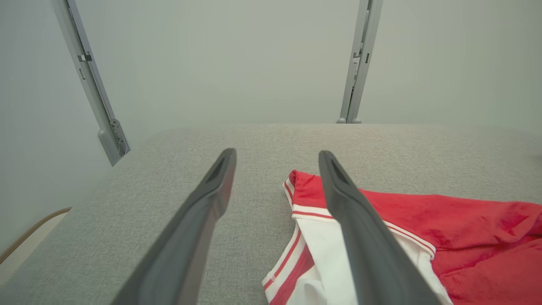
Q1. Distance of pixel (x=316, y=38) from the lens?
a: 68 inches
b: 44 inches
c: 29 inches
A1. c

Q2. depth from camera for pixel (x=234, y=222)
a: 6 inches
b: 10 inches
c: 19 inches
A2. b

Q3. Out of pixel (x=63, y=116) and pixel (x=350, y=94), which one is the farther away?
a: pixel (x=350, y=94)
b: pixel (x=63, y=116)
A3. a

